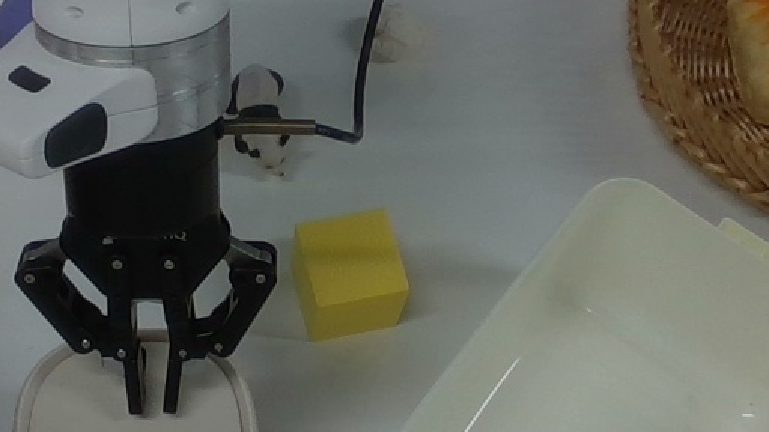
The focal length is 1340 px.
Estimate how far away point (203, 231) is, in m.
0.649
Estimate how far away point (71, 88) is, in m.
0.561
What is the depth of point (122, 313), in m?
0.671
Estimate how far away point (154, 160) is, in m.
0.600
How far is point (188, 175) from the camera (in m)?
0.614
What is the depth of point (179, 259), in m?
0.654
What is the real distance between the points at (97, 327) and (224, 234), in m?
0.085
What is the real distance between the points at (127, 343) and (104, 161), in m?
0.123
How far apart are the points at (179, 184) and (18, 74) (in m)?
0.089
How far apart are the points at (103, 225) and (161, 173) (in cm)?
4.0
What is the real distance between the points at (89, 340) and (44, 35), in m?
0.177
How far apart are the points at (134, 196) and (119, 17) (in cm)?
9.0
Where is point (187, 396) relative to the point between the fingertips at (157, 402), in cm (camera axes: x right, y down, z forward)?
1.7, -0.5, -1.2
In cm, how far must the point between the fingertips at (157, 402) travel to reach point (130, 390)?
2.4
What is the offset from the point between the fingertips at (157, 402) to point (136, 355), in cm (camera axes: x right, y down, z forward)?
-1.0, -2.7, -1.7
